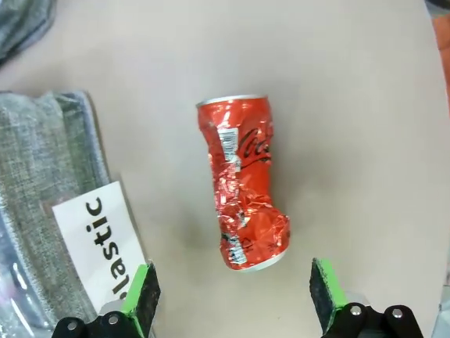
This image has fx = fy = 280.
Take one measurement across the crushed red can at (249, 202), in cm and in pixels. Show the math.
Actual size ≈ 11.8 cm
Edges: (231, 96), (260, 268)
Size in pixels = √((260 − 231)² + (268 − 96)²) = 174 px
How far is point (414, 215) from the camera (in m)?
0.229
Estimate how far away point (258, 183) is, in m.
0.192
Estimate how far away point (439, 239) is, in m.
0.233
